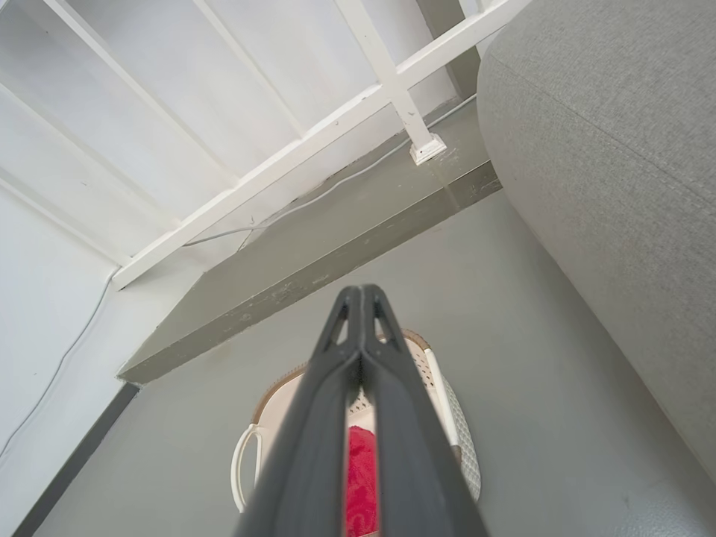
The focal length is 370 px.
### camera to pixel (291,24) distance pls
Roughly 84.5 cm

### Give me the range from the camera to the basket @ (258,432).
Roughly 50.2 cm

### Check the photo: how much farther is pixel (500,456) than pixel (570,187)?
Roughly 15.4 cm

### Please give distance of the basket @ (258,432) from pixel (291,24).
Roughly 87.2 cm

### Which one is more in the foreground, pixel (277,359) or pixel (185,281)?
Pixel (277,359)

### Please report the distance between the lens and pixel (670,97).
Roughly 21.9 cm

### How far is pixel (185,281) away from pixel (181,302)?
Roughly 6.3 cm

### From where this photo was taken, how far away is pixel (181,302)?
Roughly 107.0 cm

